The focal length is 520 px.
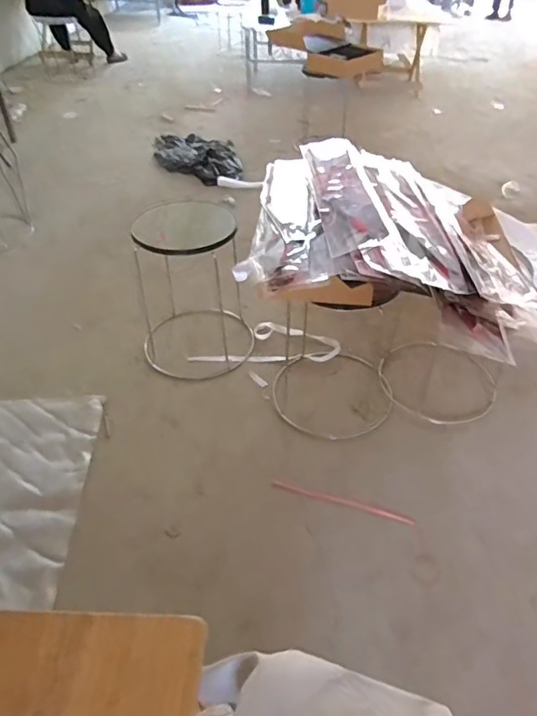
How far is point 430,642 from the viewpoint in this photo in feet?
3.413

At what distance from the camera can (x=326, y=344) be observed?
5.616 feet

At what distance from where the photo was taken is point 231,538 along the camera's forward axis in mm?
1271

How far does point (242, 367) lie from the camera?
64.32 inches

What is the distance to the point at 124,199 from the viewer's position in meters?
2.454

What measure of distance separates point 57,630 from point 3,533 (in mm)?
763

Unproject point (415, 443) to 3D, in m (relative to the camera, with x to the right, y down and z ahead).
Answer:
(0.408, 0.232, 1.428)

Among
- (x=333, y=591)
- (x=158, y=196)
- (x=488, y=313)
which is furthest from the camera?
(x=158, y=196)

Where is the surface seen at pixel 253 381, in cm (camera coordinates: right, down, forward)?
(-4.2, 6.9, 158.3)

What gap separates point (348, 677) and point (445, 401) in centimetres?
108.7

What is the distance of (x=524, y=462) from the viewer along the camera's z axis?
1.396m

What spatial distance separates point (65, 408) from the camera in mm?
1536

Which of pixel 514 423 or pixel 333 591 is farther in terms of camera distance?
pixel 514 423

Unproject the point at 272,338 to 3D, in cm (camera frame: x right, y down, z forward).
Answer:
(1.9, -7.1, 178.5)

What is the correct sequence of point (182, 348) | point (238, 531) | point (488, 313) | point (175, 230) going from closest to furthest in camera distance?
point (488, 313) < point (238, 531) < point (175, 230) < point (182, 348)

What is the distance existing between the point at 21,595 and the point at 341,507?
0.714m

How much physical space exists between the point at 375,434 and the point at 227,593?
1.767 ft

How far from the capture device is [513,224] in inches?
80.01

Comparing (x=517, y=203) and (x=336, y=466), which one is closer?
(x=336, y=466)

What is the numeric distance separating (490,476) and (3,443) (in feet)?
4.314

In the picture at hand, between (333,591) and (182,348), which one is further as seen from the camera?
(182,348)

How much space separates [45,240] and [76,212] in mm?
189

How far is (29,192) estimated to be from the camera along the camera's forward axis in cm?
232.4
